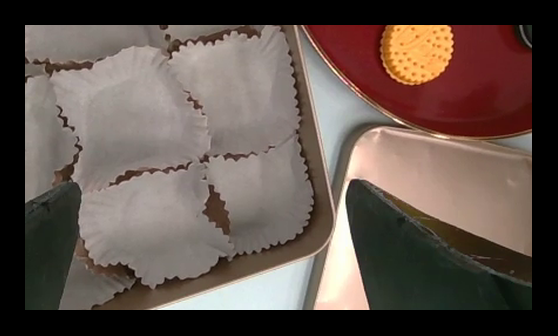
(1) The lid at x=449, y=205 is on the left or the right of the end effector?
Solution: right
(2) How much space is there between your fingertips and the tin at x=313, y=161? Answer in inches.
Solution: about 4.7 inches
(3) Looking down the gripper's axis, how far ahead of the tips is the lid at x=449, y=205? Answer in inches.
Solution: about 3.4 inches
